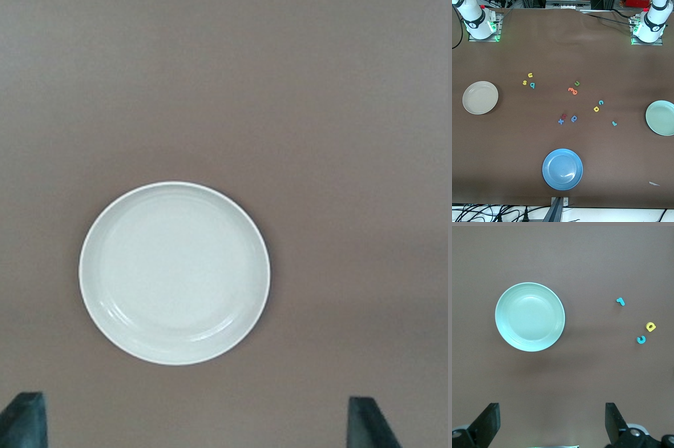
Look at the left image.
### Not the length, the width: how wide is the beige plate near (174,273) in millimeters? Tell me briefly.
Edge to edge, the beige plate near (174,273) spans 199 millimeters.

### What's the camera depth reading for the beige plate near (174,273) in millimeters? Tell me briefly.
The depth of the beige plate near (174,273) is 556 millimeters.

